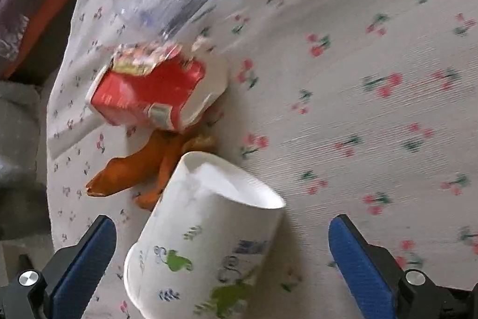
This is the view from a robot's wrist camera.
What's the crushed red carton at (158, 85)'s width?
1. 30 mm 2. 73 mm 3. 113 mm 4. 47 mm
4.
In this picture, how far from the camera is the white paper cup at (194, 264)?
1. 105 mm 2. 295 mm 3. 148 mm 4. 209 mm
1.
